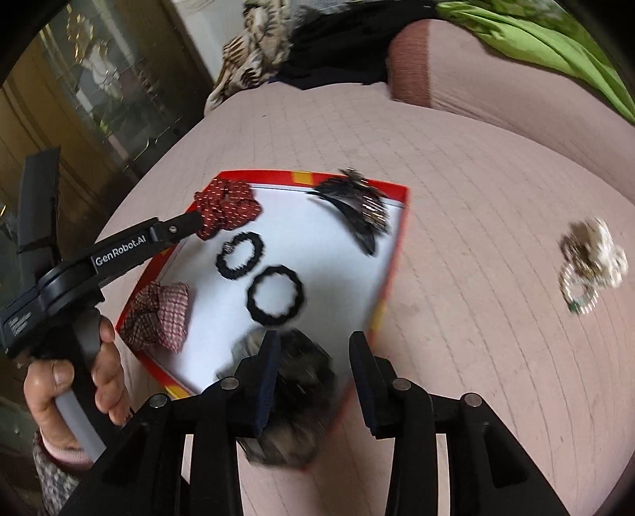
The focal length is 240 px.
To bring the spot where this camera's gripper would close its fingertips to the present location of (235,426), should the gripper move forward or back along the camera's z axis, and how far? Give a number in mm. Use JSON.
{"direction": "back", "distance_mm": 65}

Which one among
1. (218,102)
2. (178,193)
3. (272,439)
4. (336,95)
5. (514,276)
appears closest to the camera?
(272,439)

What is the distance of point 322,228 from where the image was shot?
250mm

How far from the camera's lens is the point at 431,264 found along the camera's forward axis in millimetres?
210

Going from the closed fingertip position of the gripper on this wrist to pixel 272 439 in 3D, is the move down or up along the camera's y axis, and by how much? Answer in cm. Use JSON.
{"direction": "down", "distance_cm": 6.0}

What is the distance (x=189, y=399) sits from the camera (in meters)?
0.07

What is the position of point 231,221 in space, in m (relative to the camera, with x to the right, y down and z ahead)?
(-0.095, -0.060, 0.266)

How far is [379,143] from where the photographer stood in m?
0.32

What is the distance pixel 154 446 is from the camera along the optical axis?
4.6 cm

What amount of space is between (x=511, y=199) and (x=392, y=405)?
30.1 cm

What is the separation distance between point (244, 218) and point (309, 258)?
0.09 metres

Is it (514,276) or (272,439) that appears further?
(514,276)

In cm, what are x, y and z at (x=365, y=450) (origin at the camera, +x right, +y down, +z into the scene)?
(3.9, 13.1, 14.4)

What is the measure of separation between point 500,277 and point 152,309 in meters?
0.35

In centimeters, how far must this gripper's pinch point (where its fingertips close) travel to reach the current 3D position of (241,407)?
6.5

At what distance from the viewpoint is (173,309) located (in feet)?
0.68

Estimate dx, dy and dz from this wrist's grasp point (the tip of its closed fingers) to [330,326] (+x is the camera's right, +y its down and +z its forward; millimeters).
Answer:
(13, 6, 69)

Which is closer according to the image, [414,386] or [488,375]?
[414,386]

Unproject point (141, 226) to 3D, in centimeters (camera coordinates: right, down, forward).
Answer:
(-9.6, -2.7, 11.0)

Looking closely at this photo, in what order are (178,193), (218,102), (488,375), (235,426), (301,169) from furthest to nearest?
(218,102)
(178,193)
(301,169)
(488,375)
(235,426)

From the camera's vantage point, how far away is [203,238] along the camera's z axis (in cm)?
27.8

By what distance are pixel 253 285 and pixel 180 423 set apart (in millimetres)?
172

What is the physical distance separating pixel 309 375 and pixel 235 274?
0.456ft

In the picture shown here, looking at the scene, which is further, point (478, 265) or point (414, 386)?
point (478, 265)

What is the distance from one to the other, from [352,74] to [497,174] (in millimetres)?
435

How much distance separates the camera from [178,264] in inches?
10.85

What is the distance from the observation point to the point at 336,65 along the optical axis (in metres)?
0.44
